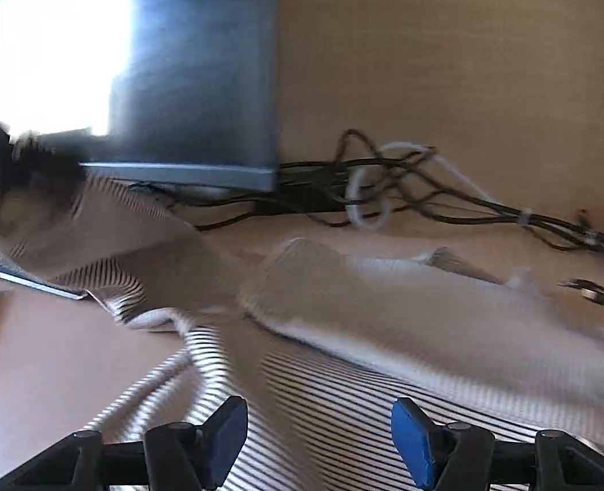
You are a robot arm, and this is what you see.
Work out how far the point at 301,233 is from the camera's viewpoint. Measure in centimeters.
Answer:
The depth is 42 centimeters.
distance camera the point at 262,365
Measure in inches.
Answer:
9 inches from the camera.
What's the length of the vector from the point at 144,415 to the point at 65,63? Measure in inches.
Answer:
That's roughly 13 inches.
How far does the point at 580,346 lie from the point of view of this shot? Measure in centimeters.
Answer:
21 centimeters.
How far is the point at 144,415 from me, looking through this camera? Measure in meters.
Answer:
Looks like 0.21 meters.
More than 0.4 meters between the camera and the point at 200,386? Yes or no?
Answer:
no
